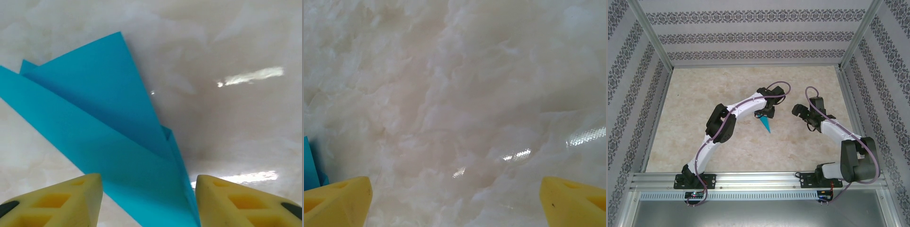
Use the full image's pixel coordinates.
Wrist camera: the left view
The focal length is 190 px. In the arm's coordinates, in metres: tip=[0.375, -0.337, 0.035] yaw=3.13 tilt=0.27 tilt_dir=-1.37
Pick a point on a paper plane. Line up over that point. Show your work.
Paper plane: pixel (109, 123)
Going straight down, the gripper lands at: (150, 172)
Gap right in the picture ≈ -0.023 m
Gap up in the picture ≈ 0.028 m
Picture right, in the arm's axes = (cos(yaw), sin(yaw)) = (cos(3.13), sin(3.13)) = (-1.000, 0.012)
Picture up, in the arm's axes = (-sin(yaw), cos(yaw)) = (-0.012, -1.000)
Move = gap right · picture right + gap up · picture up = -0.023 · (-1.000, 0.012) + 0.028 · (-0.012, -1.000) = (0.023, -0.028) m
Target = tip + move = (0.375, -0.337) + (0.023, -0.028) = (0.398, -0.365) m
Distance to move = √(0.023² + (-0.028)²) = 0.036 m
Already lined up (within 0.02 m)? 0.036 ≥ 0.02, so no
